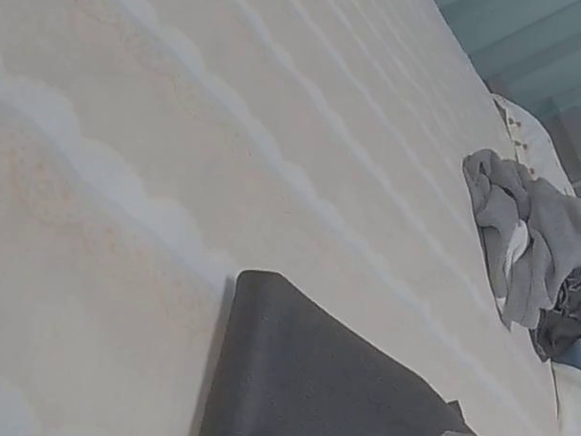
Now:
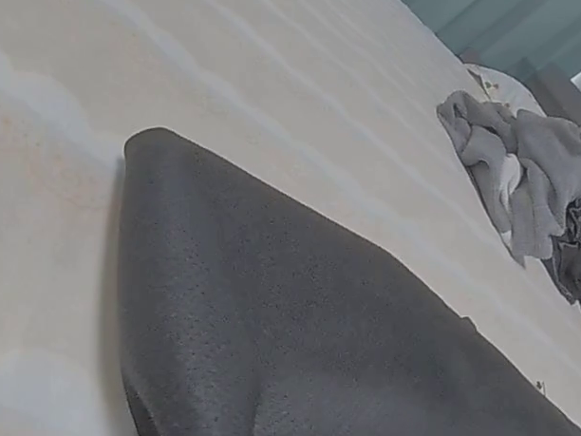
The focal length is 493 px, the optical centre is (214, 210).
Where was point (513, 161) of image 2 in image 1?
[522, 230]
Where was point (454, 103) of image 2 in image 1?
[481, 159]
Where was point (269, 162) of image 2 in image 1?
[327, 262]
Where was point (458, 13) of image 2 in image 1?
[496, 40]
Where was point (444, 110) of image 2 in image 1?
[470, 165]
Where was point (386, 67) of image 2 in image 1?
[428, 121]
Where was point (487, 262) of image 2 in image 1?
[480, 332]
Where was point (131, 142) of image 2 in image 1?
[240, 277]
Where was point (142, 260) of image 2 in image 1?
[244, 396]
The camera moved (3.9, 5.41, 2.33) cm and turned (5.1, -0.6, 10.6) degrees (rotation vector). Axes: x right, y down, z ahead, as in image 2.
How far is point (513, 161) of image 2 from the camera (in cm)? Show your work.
Match in image 1: (522, 230)
Lens distortion: too large to triangulate
Depth ≈ 46.6 cm
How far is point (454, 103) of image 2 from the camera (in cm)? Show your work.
Match in image 1: (481, 159)
Lens distortion: too large to triangulate
Depth ≈ 53.2 cm
